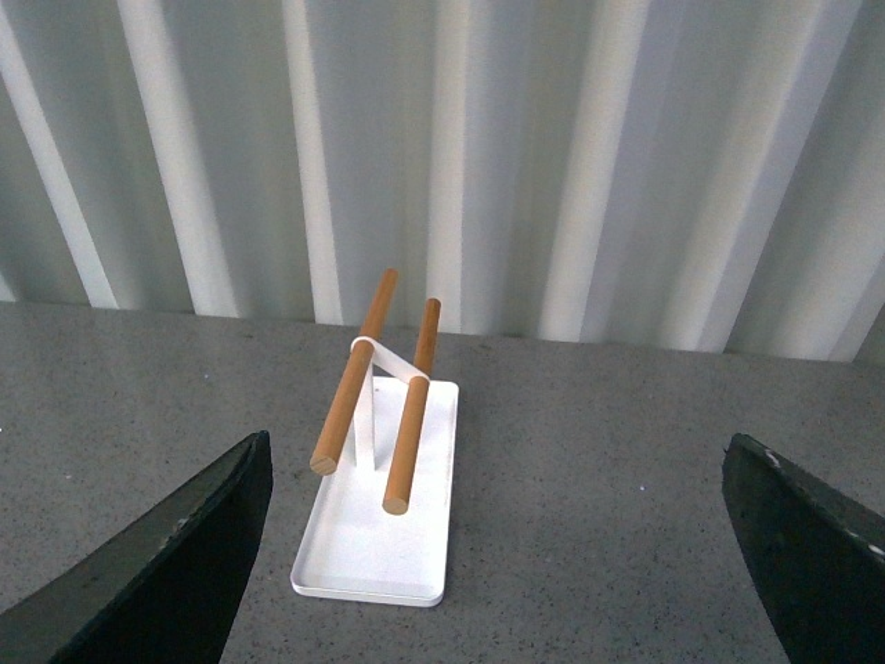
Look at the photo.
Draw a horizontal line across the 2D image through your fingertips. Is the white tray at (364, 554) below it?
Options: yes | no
yes
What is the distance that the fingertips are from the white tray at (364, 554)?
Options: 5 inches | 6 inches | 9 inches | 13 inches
13 inches
